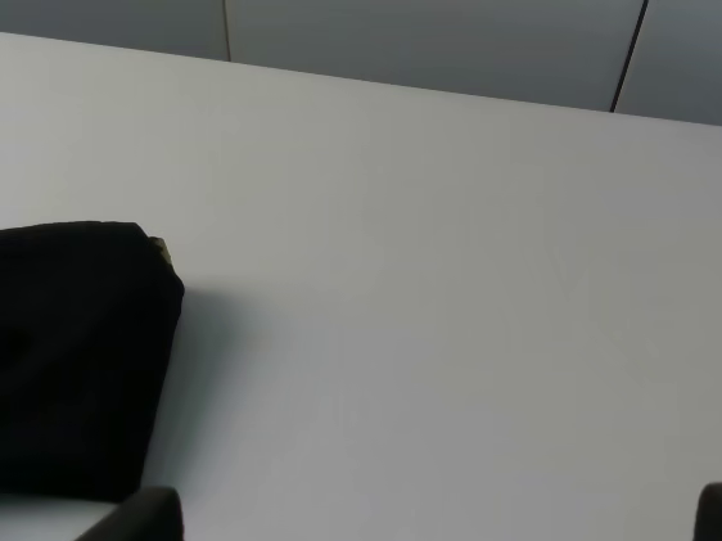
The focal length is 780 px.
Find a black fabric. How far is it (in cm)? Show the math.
Pixel: (90, 289)
Edges: (91, 222), (91, 499)
Apparent size = 499 - 222 = 277 px
True size ≈ 13.9 cm
Depth = focal length * true size / apparent size = 780 * 13.9 / 277 = 39.1 cm
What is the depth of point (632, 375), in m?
0.475
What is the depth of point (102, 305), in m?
0.386
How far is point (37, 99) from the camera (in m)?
0.587
